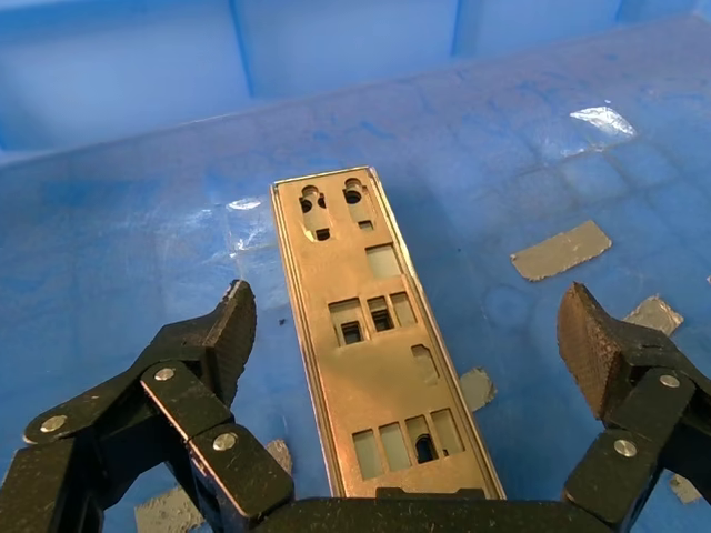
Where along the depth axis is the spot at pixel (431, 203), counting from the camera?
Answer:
22.3cm
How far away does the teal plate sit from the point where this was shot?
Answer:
I can't find the teal plate in this picture.
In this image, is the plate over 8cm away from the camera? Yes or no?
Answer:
yes
